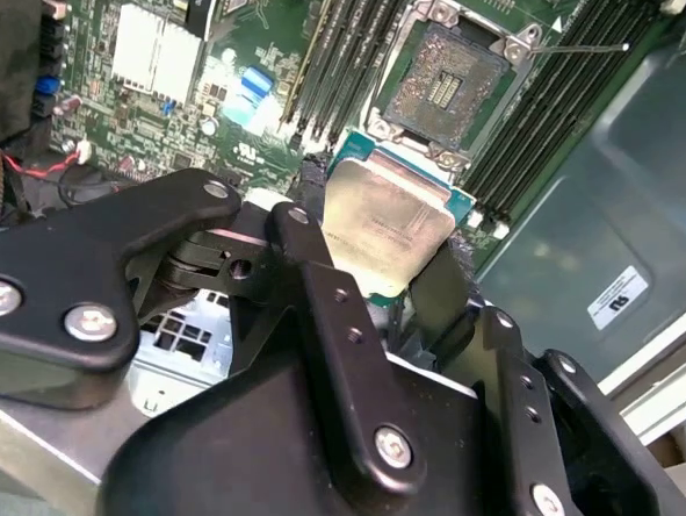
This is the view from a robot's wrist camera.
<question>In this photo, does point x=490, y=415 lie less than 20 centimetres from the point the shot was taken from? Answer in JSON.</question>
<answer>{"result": true}</answer>
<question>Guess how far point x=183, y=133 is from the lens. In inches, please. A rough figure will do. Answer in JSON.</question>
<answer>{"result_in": 12}</answer>
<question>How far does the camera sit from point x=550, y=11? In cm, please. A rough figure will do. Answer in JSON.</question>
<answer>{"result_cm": 24}</answer>
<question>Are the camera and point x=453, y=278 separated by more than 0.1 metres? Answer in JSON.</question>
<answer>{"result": true}</answer>
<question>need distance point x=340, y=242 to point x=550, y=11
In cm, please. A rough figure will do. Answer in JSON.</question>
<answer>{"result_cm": 19}</answer>
